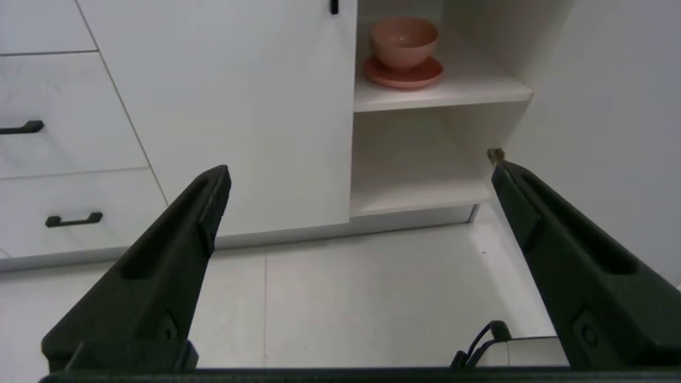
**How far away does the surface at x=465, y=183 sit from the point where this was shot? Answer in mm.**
The surface at x=465, y=183 lies at roughly 908 millimetres from the camera.

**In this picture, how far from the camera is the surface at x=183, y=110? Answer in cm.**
The range from the camera to the surface at x=183, y=110 is 59.4 centimetres.

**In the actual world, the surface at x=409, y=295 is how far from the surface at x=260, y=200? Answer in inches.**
Straight-line distance, the surface at x=409, y=295 to the surface at x=260, y=200: 16.1 inches.

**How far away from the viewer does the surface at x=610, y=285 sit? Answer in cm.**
The camera is separated from the surface at x=610, y=285 by 7.5 centimetres.

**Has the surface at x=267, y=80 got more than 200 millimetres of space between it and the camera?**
yes

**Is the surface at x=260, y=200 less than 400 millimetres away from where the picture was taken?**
no

